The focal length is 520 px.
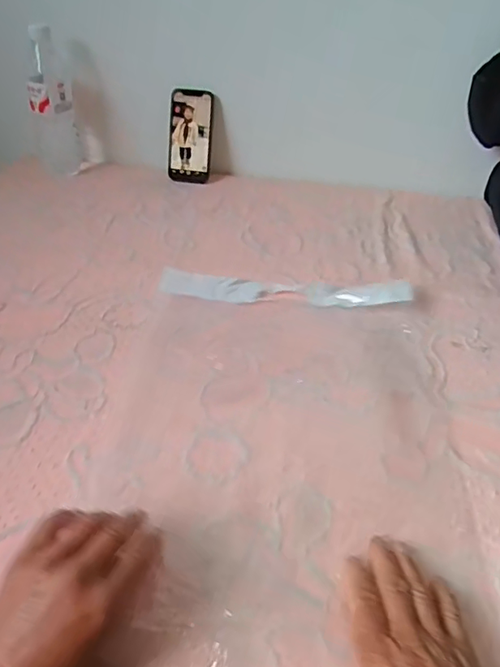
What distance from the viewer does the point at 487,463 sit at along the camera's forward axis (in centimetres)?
46.0

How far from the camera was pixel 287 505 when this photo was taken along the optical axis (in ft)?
1.383

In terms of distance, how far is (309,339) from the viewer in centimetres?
57.8

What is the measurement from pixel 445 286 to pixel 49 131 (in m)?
0.665

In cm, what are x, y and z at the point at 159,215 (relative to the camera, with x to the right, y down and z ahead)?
(-13.8, -18.1, 79.3)

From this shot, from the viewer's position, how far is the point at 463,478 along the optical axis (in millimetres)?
448

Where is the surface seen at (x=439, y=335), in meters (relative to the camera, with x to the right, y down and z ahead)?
(0.220, 0.002, 0.601)

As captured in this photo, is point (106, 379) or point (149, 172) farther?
point (149, 172)

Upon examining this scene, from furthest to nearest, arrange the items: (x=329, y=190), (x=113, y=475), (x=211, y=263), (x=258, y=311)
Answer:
(x=329, y=190)
(x=211, y=263)
(x=258, y=311)
(x=113, y=475)

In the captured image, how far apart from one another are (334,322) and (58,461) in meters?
0.326

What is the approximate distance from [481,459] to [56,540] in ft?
1.172

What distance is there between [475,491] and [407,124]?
0.820 m

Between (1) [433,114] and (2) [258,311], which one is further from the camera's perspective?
(1) [433,114]

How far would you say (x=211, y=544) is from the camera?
0.390m

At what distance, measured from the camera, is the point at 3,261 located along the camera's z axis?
681 millimetres

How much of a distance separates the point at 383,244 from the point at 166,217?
0.327 metres

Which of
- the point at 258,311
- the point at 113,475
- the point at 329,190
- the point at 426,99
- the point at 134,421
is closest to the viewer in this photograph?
the point at 113,475

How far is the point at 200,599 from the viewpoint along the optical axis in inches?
13.97

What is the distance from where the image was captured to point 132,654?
1.047 feet

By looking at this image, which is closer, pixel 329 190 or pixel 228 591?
pixel 228 591

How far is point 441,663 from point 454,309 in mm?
428

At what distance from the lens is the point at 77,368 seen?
0.533 meters

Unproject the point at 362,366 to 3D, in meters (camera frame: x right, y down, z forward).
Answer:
(0.118, 0.035, 0.546)
